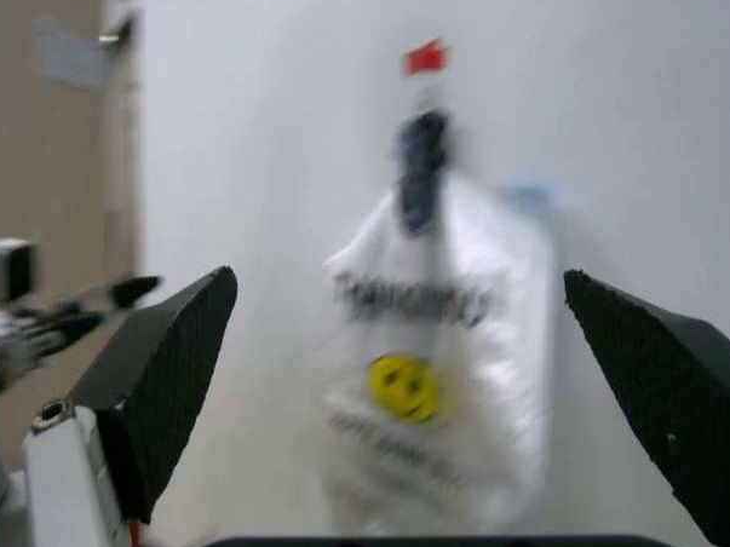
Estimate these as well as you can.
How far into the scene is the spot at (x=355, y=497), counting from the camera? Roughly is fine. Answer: Estimated at 0.50 meters.
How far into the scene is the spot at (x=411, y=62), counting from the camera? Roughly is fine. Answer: Estimated at 0.52 meters.
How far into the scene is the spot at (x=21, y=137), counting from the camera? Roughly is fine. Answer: Estimated at 1.77 meters.
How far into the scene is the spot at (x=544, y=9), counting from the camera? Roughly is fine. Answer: Estimated at 0.43 meters.
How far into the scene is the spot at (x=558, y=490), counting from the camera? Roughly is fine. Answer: Estimated at 0.41 meters.
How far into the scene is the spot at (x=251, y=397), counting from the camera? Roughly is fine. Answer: Estimated at 0.69 meters.
